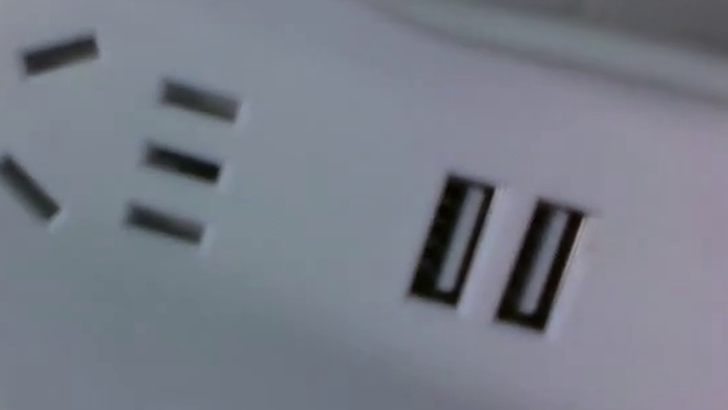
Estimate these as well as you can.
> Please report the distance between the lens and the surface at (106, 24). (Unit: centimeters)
11.3
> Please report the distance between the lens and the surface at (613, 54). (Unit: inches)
4.5
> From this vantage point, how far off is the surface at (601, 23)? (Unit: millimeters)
115
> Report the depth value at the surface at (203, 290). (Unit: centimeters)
11.8
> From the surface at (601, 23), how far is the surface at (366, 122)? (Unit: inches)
0.9
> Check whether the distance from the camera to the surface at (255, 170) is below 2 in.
nope
